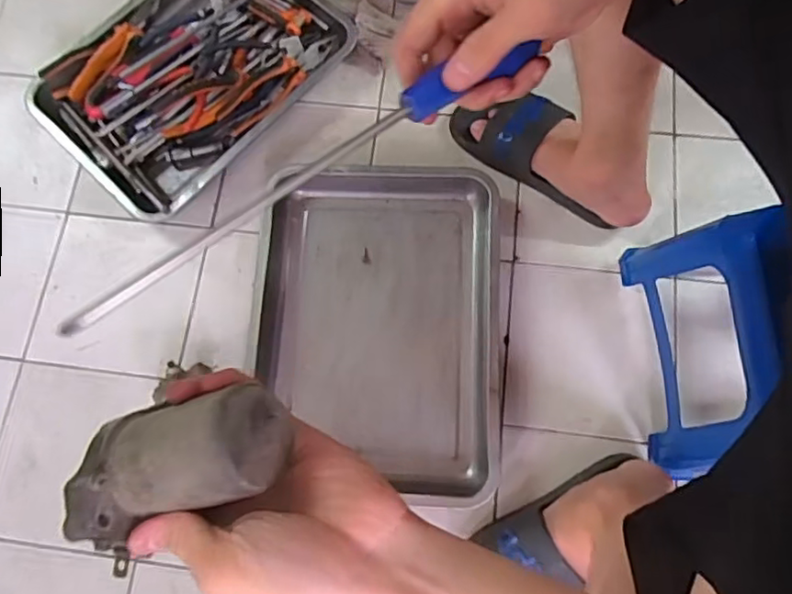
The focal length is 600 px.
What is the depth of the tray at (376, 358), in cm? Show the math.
Edge pixels: (410, 167), (413, 502)
True size ≈ 40.5 cm
Apparent size = √((413 − 410)² + (502 − 167)²) = 335 px
Depth = focal length × true size / apparent size = 600 × 40.5 / 335 = 72.5 cm
